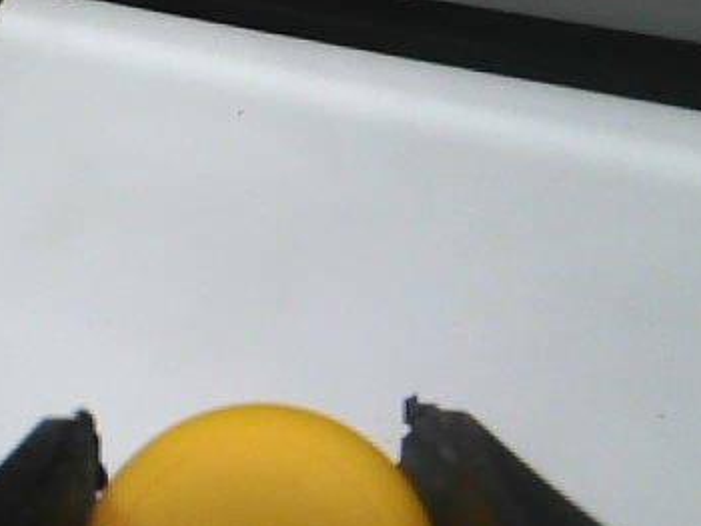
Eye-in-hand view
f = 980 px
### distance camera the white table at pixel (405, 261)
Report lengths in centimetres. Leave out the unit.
20.0

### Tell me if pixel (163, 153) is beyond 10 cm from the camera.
yes

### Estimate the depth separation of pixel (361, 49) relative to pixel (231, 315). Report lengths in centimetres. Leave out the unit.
3.3

